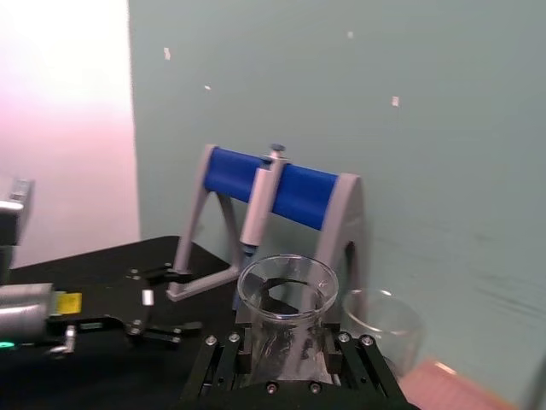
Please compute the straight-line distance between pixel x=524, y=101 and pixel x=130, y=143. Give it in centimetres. Approximately 95.6 centimetres.
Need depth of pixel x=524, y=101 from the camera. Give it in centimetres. Pixel x=524, y=101 sits about 32.4 centimetres away.
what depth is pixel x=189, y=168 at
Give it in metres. Around 0.808 metres.
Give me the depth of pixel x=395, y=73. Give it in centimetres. Around 41.2 centimetres.
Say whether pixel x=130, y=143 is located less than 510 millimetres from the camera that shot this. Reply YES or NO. NO
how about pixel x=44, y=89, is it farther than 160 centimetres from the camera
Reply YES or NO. NO
